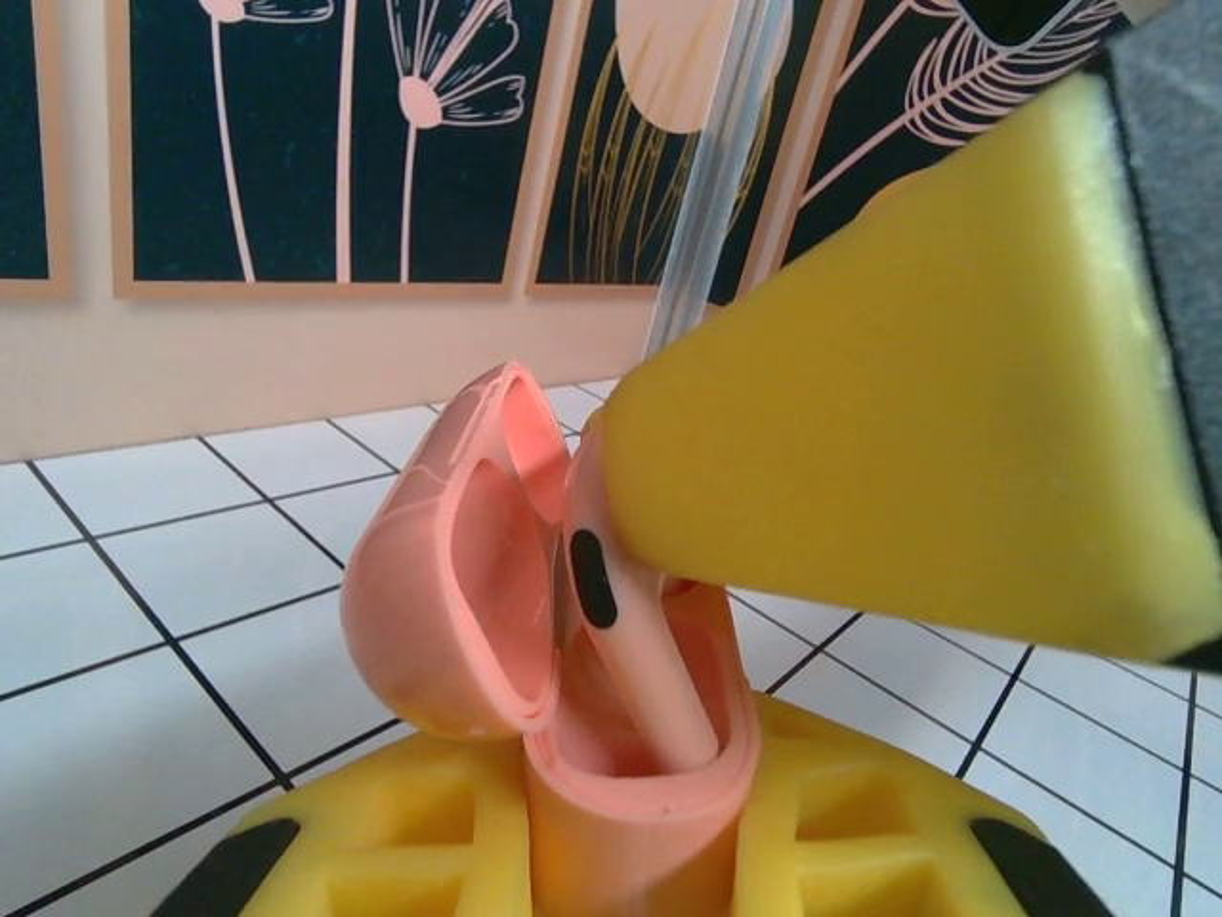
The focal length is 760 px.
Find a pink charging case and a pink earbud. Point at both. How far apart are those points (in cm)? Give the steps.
Pink charging case: pixel (640, 812), depth ≈ 6.0 cm
Pink earbud: pixel (650, 658), depth ≈ 6.5 cm
Difference across the image ≈ 1.1 cm
Depth difference = 6.5 - 6.0 = 0.5 cm
Straight-line distance = √(difference across the image² + depth difference²) = √(1.1² + 0.5²) = 1.2 cm
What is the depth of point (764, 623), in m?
0.486
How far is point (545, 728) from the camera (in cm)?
6.4
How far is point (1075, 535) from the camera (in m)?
0.043
